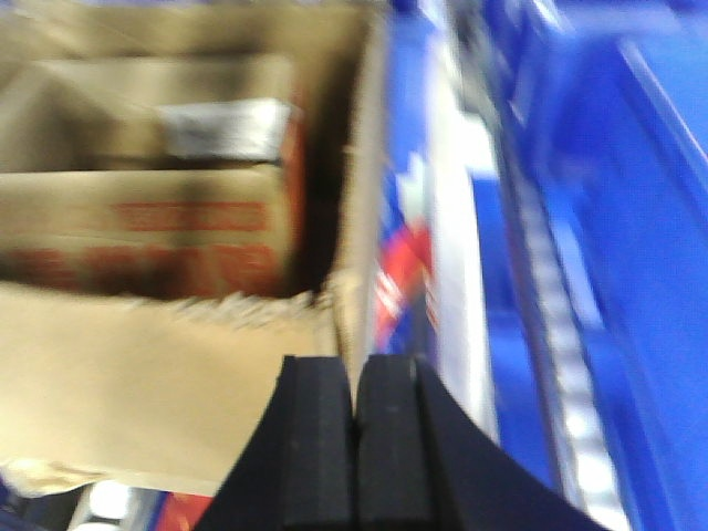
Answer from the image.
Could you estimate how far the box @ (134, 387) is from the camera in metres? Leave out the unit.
0.258
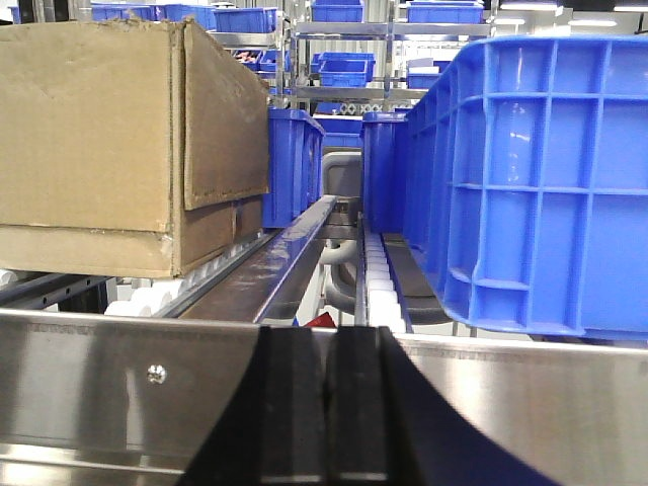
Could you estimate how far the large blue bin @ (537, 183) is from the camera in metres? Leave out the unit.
0.278
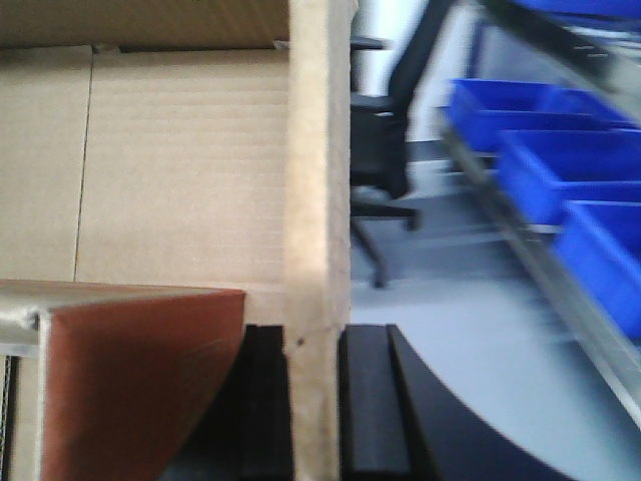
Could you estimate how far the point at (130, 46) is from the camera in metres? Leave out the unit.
0.291
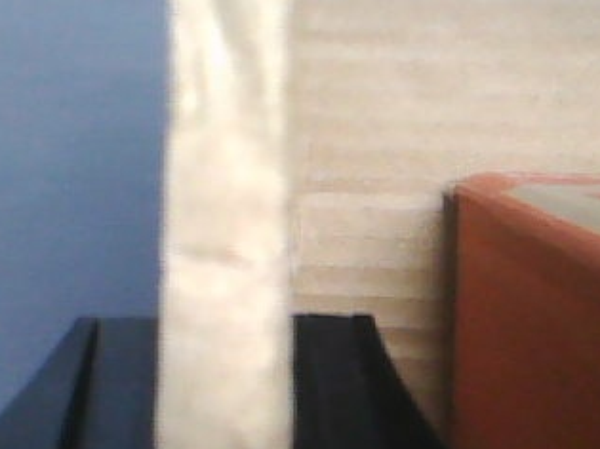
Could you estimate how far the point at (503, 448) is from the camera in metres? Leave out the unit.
0.201
